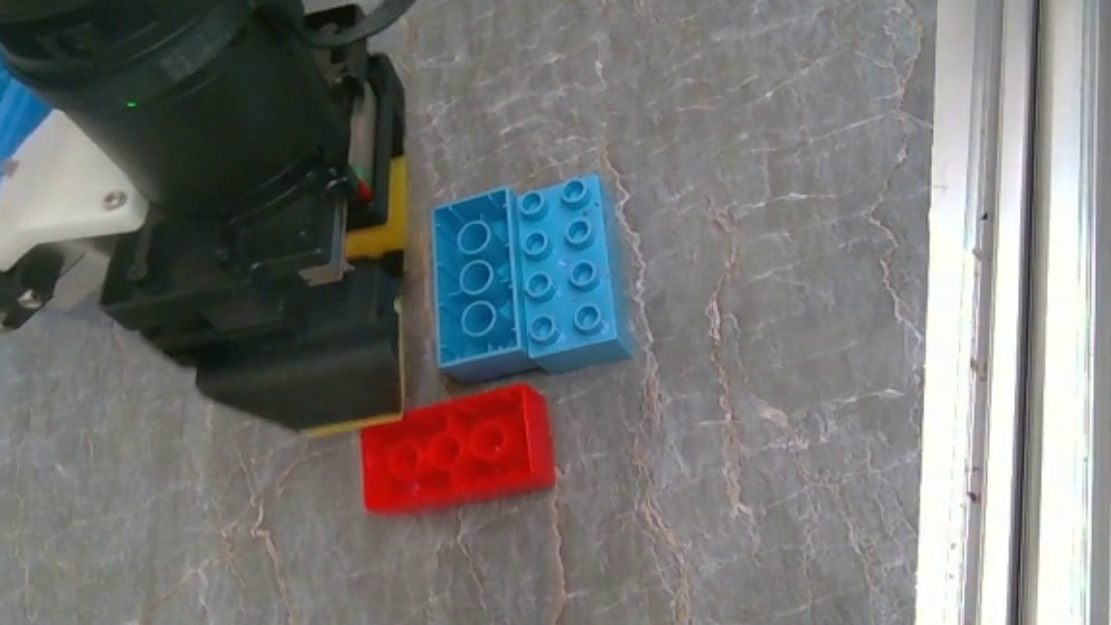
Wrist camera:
width across the loose red lego	3.4 cm
the loose red lego camera range	25.2 cm
Euclidean distance the loose red lego at column 458, row 448 to the aluminium rail at column 1081, row 342	19.5 cm
the loose red lego estimated length	6.6 cm
